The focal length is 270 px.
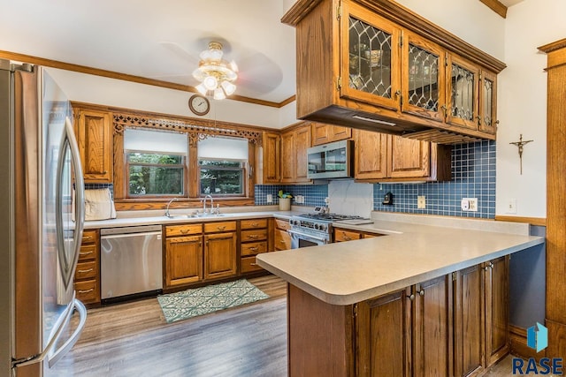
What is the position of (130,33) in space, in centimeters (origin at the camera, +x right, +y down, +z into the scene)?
(-146, -148, 258)

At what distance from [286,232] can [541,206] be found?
2.69m

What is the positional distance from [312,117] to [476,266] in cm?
142

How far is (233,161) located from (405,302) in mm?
3703

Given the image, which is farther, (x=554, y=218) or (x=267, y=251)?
(x=267, y=251)

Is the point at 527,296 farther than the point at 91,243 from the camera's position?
No

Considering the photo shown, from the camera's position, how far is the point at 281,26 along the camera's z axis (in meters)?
2.49

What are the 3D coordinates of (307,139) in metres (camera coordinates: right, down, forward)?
(0.36, -0.73, 4.03)

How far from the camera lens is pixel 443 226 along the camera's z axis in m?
2.57

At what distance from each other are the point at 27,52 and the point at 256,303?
373 cm

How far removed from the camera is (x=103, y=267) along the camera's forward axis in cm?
303

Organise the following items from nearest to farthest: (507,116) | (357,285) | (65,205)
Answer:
1. (357,285)
2. (65,205)
3. (507,116)

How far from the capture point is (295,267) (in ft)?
4.32

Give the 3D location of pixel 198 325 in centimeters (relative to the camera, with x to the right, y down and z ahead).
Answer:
(-82, 132, 261)

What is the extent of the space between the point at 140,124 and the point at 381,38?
10.9 feet

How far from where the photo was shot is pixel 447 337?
1526 millimetres

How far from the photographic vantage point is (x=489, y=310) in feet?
6.00

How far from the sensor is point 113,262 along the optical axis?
3.08 metres

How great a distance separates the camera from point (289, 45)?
280cm

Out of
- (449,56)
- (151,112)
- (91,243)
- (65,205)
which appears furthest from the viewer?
(151,112)

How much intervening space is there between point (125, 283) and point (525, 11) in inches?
184

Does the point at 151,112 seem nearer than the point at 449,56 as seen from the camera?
No

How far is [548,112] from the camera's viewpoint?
6.64 feet
